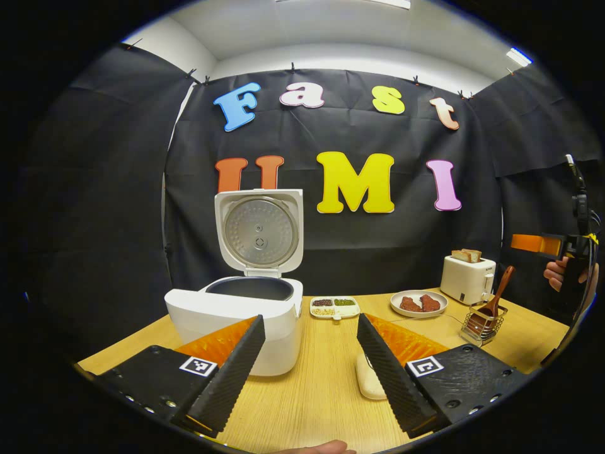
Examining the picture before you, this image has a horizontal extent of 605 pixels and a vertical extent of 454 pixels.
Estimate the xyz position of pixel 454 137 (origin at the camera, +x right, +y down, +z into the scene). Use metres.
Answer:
(0.767, -0.538, 0.715)

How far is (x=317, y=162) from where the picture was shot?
0.786 meters

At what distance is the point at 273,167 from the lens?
79.6 cm

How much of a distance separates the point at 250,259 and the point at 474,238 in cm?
102.8

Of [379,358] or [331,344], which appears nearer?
[379,358]

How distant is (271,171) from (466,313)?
917 millimetres

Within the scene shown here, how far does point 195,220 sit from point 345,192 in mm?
654

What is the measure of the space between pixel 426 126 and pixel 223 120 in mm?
990

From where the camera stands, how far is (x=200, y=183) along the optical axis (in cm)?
79.8

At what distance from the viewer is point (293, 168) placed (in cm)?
79.3

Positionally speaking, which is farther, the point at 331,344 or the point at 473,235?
the point at 473,235

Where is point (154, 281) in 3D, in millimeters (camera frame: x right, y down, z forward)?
(-664, 265, 685)

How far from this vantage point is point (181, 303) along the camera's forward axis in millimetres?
243

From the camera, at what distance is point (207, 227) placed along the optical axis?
805 mm

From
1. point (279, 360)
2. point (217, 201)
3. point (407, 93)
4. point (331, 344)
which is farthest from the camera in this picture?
point (407, 93)

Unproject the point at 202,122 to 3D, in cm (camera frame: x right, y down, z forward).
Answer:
(-51.0, -58.7, 78.8)

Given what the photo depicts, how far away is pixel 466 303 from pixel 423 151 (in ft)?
2.445

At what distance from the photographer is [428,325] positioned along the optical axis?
0.396m

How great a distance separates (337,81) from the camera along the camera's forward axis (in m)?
0.755

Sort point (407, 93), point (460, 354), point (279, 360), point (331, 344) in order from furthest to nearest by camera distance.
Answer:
point (407, 93), point (331, 344), point (279, 360), point (460, 354)

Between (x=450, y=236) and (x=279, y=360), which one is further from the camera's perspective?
(x=450, y=236)

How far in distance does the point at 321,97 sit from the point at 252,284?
3.051 feet

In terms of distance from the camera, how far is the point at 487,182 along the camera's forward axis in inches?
27.70
